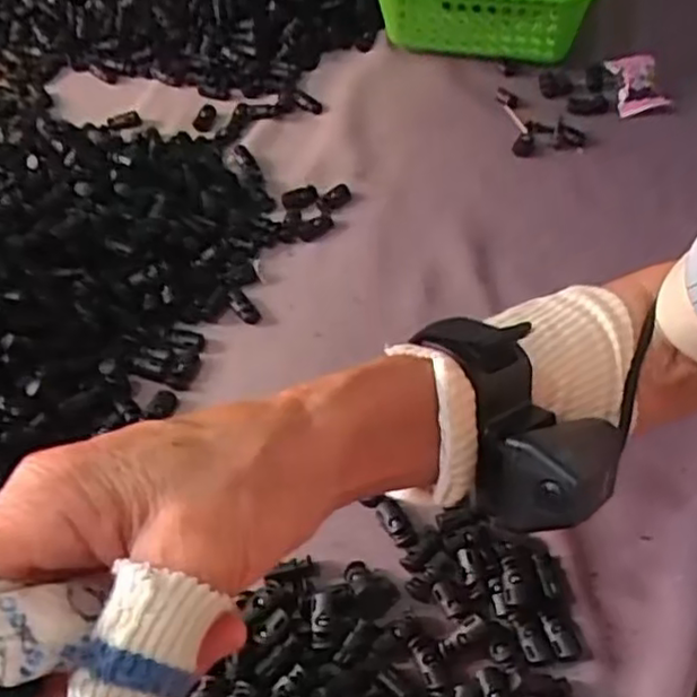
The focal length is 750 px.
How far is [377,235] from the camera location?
1.881 ft

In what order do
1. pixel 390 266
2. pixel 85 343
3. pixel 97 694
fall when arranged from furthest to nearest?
pixel 390 266 → pixel 85 343 → pixel 97 694

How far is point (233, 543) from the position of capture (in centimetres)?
18.5

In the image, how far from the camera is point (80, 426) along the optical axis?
0.470 meters

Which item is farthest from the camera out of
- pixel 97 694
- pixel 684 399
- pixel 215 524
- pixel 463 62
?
pixel 463 62

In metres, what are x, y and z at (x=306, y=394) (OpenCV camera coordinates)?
(-0.012, 0.015, 0.231)

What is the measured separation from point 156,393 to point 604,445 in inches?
11.74

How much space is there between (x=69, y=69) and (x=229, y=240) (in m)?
0.304

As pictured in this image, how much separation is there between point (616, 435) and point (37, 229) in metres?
0.396

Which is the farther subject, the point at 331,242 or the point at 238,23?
the point at 238,23

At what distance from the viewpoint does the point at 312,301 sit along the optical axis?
0.534 meters

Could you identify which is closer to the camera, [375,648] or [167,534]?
[167,534]

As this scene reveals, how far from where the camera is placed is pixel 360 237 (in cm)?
57.4

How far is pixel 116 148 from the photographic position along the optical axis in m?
0.597

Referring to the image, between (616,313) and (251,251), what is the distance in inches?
12.12

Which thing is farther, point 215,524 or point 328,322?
point 328,322

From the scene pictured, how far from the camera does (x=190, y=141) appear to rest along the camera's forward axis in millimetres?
639

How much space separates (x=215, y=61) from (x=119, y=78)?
0.302ft

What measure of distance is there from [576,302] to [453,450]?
11.0cm

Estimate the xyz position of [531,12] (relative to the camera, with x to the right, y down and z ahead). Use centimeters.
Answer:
(15.5, -28.1, 63.7)

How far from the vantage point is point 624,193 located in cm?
59.7

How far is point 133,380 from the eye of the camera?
0.501 metres

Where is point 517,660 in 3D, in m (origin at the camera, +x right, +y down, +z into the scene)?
(0.085, 0.157, 0.361)
